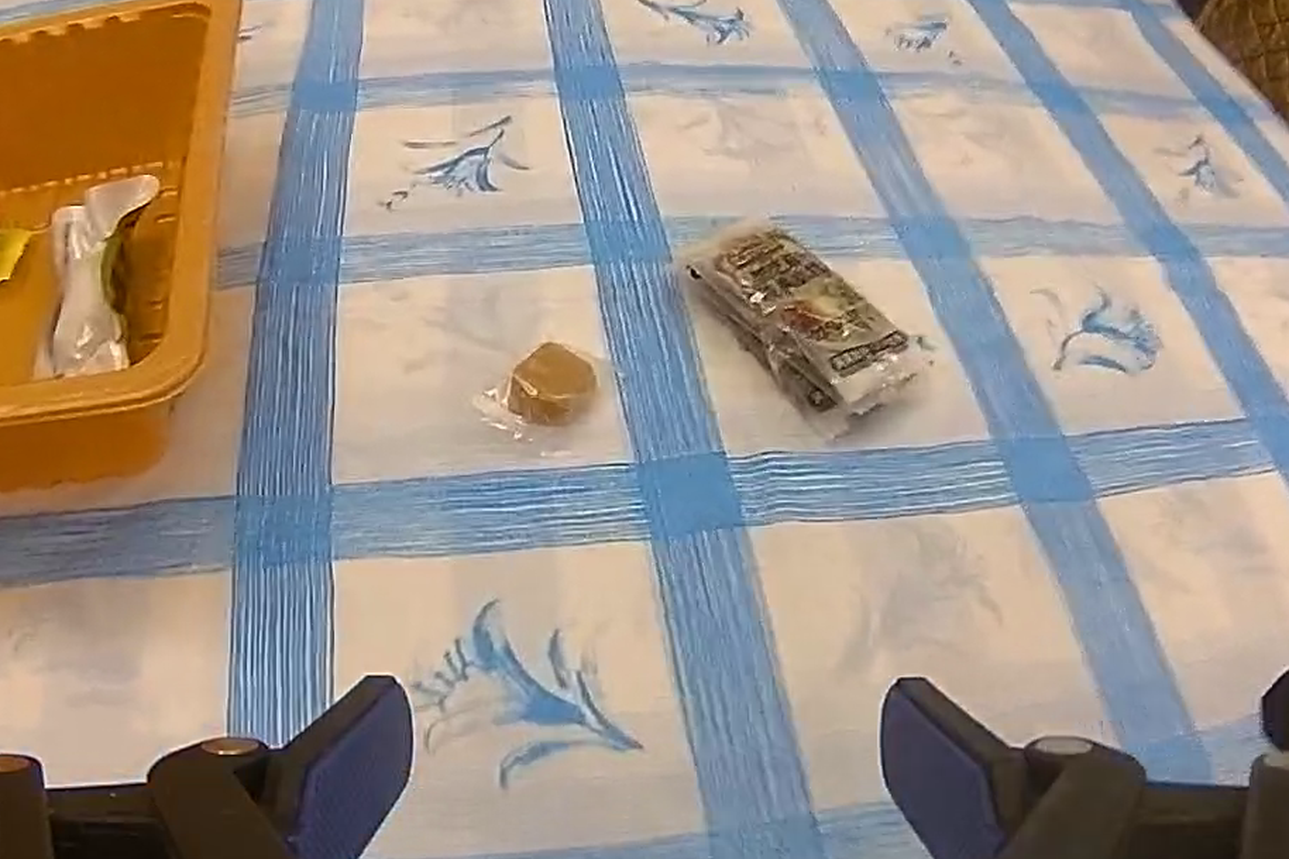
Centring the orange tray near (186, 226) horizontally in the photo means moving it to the right.
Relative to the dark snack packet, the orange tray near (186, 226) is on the left in the image.
